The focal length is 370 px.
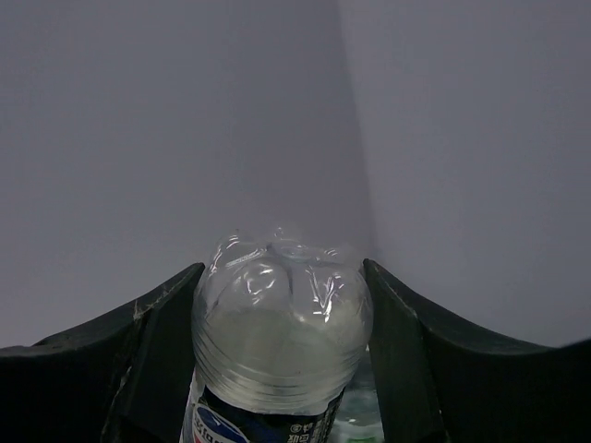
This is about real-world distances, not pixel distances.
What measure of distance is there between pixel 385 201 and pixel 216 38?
1.265ft

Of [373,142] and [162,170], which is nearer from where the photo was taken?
[162,170]

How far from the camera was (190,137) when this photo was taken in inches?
21.25

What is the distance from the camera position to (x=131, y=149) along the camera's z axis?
0.514 metres

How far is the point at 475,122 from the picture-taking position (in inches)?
17.17

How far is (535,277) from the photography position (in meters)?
0.421

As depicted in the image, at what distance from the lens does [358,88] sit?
61.0 cm

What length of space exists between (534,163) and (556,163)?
2.1cm

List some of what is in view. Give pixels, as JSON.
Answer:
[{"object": "bottle", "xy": [282, 323]}]

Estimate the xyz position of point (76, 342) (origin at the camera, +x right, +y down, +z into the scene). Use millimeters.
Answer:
(-45, 24, 74)

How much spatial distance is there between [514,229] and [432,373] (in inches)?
16.70

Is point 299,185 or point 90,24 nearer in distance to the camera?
point 90,24

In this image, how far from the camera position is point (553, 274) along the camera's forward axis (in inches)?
15.74

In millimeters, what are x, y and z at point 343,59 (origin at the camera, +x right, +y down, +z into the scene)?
(75, -265, 584)

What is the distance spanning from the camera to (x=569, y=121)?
364 millimetres

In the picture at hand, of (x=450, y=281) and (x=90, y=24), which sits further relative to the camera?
(x=450, y=281)

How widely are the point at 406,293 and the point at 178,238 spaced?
1.781ft

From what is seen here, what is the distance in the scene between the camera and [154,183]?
546mm
